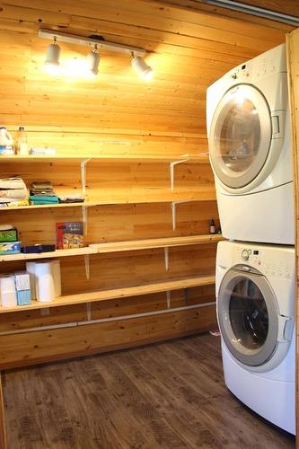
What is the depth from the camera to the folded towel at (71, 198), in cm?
283.2
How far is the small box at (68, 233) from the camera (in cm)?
303.7
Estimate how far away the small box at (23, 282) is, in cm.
268.0
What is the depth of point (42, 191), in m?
2.775
